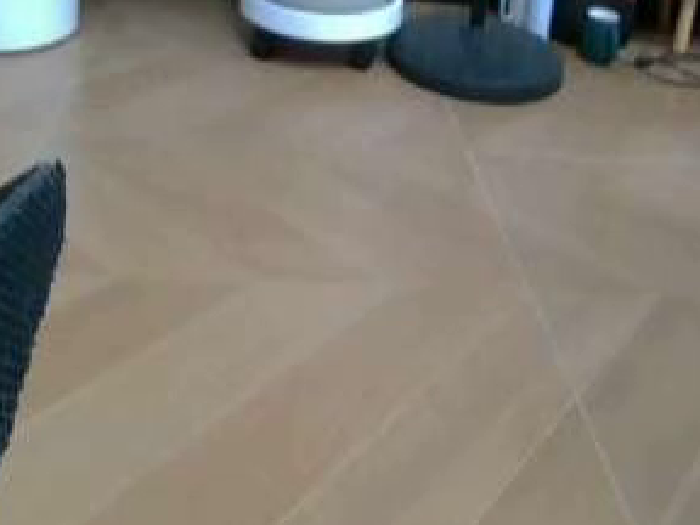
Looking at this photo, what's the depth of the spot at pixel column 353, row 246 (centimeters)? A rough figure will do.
I'd estimate 125 cm.
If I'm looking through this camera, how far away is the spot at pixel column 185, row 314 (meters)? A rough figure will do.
Somewhere near 1.08 m.
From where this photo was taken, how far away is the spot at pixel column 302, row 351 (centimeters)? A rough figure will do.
Looks like 105 cm.
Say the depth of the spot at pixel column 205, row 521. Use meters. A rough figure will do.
Looks like 0.83 m.
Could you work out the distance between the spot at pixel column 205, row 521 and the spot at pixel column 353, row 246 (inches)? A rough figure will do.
About 20 in.
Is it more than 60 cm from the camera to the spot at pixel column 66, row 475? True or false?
true
